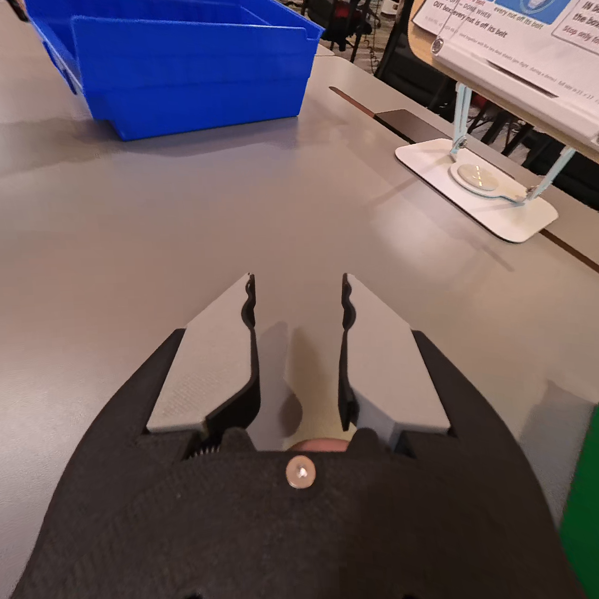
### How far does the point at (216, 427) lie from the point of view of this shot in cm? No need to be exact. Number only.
6

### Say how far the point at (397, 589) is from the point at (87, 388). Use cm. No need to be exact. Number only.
19

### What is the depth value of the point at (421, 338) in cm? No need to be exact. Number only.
9

